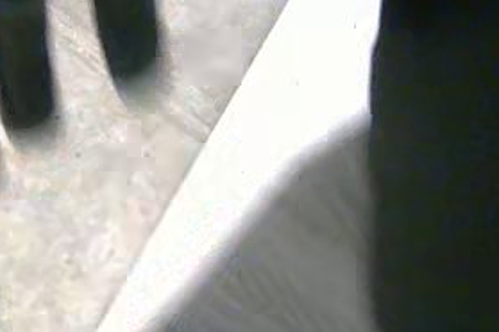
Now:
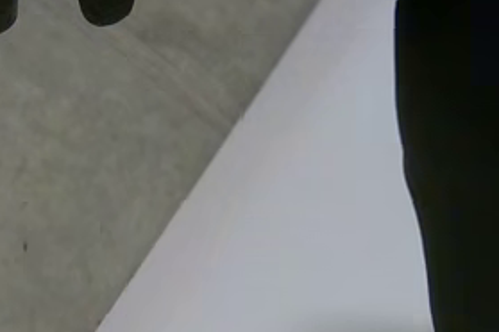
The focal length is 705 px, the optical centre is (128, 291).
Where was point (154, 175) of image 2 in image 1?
[126, 194]
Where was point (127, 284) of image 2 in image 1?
[103, 321]
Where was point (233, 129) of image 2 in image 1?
[211, 136]
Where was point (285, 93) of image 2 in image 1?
[269, 92]
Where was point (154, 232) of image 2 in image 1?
[130, 259]
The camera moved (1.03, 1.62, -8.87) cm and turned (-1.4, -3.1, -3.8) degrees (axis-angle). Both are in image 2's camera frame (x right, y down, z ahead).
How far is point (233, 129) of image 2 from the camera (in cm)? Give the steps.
Same point in image 1: (211, 136)
Lens distortion: small
Corrected for the turn = (211, 136) rotated by (1.4, 3.1, 3.8) degrees = (261, 124)
Parallax in x = 261 − 233 = 28 px
Pixels from centre = 261 − 128 = 133 px
Depth = (focal length × move right − pixels from centre × move ahead) / parallax = (705 × 1.03 − 133 × (-8.87)) / 28 = (726.15 − (-1179.71)) / 28 = 1905.86 / 28 = 68.1 cm
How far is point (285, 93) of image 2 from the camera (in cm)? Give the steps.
Same point in image 1: (269, 92)
Lens distortion: small
Corrected for the turn = (269, 92) rotated by (1.4, 3.1, 3.8) degrees = (324, 82)
Parallax in x = 324 − 285 = 39 px
Pixels from centre = 324 − 128 = 196 px
Depth = (focal length × move right − pixels from centre × move ahead) / parallax = (705 × 1.03 − 196 × (-8.87)) / 39 = (726.15 − (-1738.52)) / 39 = 2464.67 / 39 = 63.2 cm
